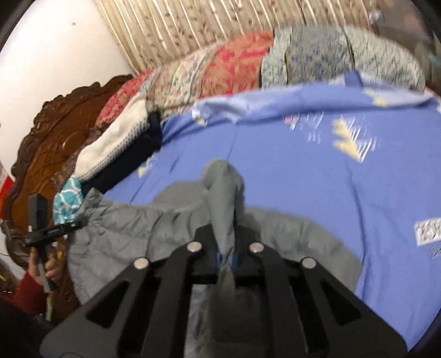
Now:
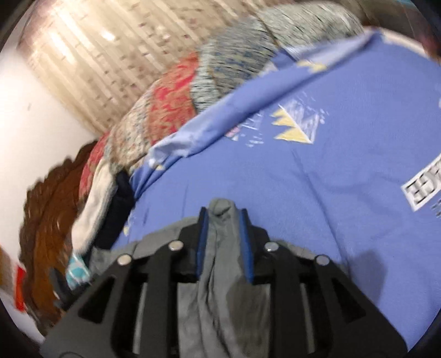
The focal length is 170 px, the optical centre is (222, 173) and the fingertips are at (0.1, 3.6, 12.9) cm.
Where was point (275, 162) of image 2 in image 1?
[328, 163]
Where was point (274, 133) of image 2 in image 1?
[331, 138]
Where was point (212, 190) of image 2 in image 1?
[257, 164]
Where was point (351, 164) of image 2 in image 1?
[386, 191]
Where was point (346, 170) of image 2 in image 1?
[382, 194]
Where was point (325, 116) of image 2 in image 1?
[376, 145]
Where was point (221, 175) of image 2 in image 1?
[273, 154]
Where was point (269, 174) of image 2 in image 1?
[321, 170]
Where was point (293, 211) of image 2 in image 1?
[337, 208]
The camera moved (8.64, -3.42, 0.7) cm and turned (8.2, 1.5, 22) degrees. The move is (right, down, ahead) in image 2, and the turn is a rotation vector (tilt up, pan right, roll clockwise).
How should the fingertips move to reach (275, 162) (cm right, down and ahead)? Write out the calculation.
Same point in image 1: (328, 163)
Lens distortion: too large to triangulate
Depth by eye ≈ 26.7 cm
Right of the camera ≈ 8.7 cm
Down from the camera ≈ -1.7 cm
From the fingertips = (right, down, depth) - fingertips = (8.7, -1.7, 26.7) - (0.1, 3.6, 12.9) = (8.6, -5.3, 13.8) cm
Between the fingers? no
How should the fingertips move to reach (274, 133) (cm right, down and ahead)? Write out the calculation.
Same point in image 1: (331, 138)
Lens distortion: too large to triangulate
Depth by eye ≈ 30.9 cm
Right of the camera ≈ 10.0 cm
Down from the camera ≈ -7.7 cm
From the fingertips = (right, down, depth) - fingertips = (10.0, -7.7, 30.9) - (0.1, 3.6, 12.9) = (9.9, -11.3, 18.0) cm
Between the fingers? no
